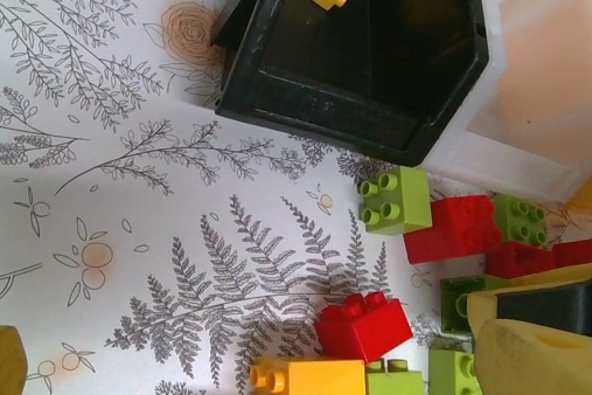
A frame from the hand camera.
If the image were cropped to keep only x < width / 2, would the green brick at [396, 199] be cut out?

yes

If this photo were mirrored left to right, would the green lego at [519, 220] end up on the right half?

no

Sweeping right in the camera image, does the gripper travel toward or away from the green brick at [396, 199]?

toward

Viewed from the camera, which direction does the green lego at [519, 220] move if it trades places with the red lego at [360, 328]: left or right?

left

